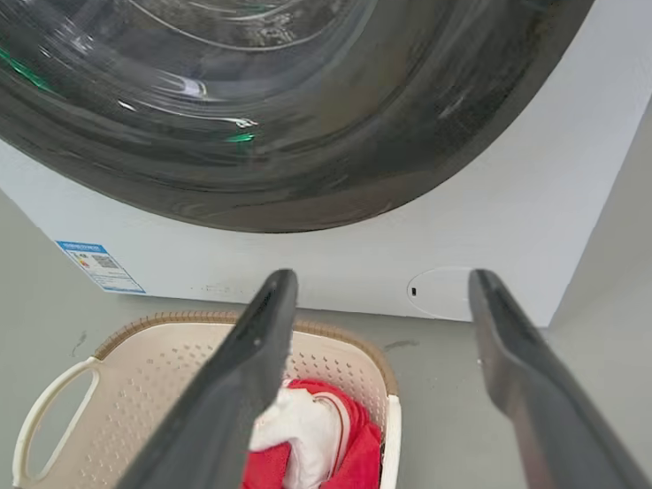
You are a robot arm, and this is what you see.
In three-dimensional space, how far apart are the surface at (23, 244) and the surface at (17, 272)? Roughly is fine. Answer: 8 cm
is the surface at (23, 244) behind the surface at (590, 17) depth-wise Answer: yes
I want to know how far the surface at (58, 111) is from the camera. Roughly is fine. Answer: 37 cm
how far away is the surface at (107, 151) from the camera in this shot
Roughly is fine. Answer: 39 cm
